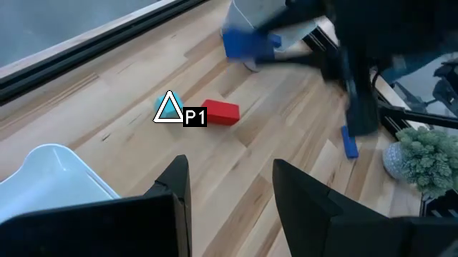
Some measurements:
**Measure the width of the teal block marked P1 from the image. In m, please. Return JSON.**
{"value_m": 0.044}

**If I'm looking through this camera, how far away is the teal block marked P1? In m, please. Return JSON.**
{"value_m": 0.348}

